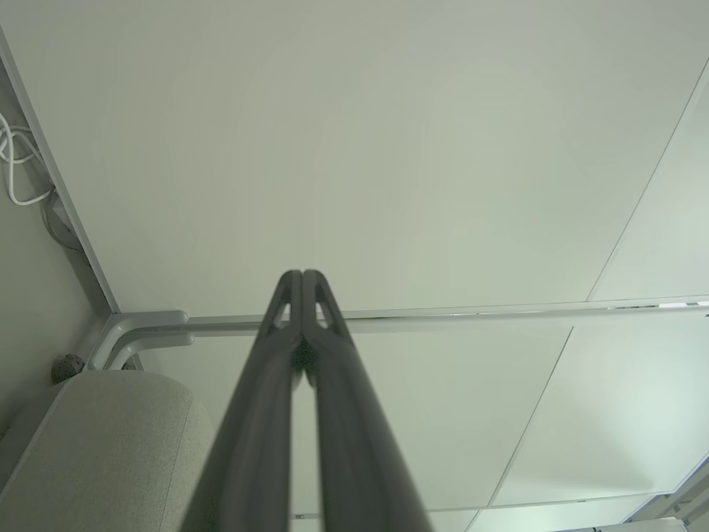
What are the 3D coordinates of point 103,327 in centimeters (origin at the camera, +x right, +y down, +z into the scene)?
(-65.3, 16.3, 87.2)

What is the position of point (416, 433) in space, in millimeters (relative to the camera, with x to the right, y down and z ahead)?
(199, 540, 1205)

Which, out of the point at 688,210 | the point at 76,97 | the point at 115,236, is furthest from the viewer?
the point at 688,210

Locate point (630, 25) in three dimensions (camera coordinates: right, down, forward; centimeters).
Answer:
(46.0, -40.1, 61.6)

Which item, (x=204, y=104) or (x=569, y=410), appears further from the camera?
(x=569, y=410)

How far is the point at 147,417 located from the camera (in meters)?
0.547

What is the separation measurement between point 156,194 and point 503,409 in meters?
1.140

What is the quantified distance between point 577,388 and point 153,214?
49.02 inches

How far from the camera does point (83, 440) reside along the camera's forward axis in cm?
49.3

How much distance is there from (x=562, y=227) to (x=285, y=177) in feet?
2.001

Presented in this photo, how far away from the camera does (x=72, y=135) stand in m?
0.585

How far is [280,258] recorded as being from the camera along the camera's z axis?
79.9cm

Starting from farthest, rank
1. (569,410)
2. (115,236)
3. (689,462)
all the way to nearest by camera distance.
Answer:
(689,462) → (569,410) → (115,236)

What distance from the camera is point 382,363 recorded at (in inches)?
39.75

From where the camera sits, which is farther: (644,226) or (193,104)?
(644,226)

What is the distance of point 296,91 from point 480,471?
1.410m

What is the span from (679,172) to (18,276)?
4.387 ft

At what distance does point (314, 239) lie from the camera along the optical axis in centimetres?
77.9

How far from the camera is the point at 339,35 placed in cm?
56.2

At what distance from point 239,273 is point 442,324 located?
520mm

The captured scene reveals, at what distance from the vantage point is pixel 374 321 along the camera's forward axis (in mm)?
938

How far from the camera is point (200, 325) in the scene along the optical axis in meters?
0.892

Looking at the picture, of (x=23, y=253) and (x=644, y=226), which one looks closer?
(x=23, y=253)
